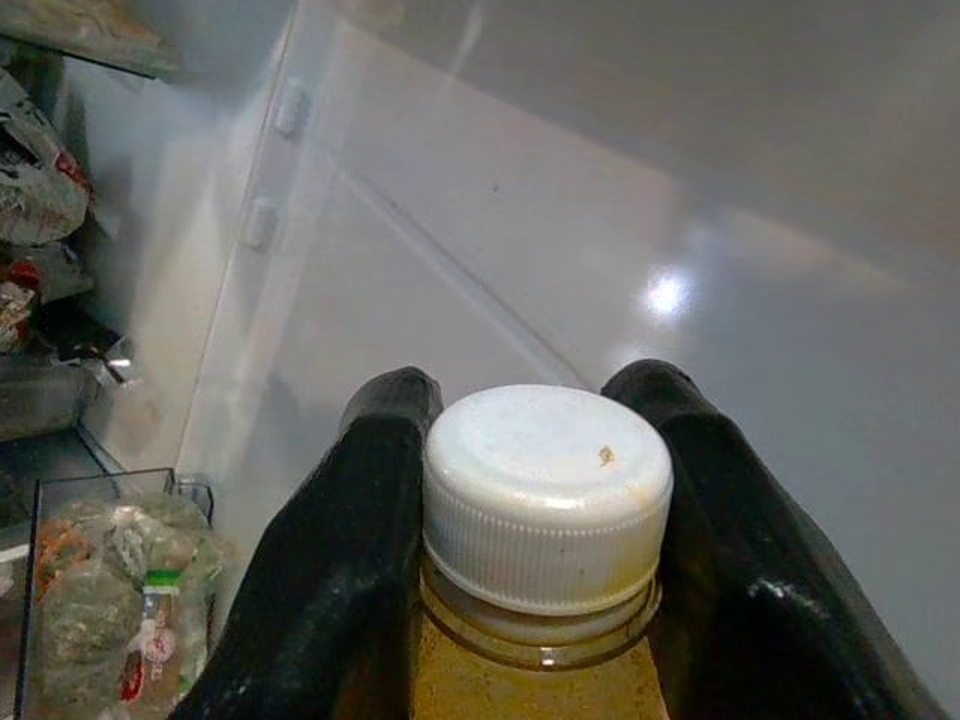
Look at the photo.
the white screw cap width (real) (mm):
26
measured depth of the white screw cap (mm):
61
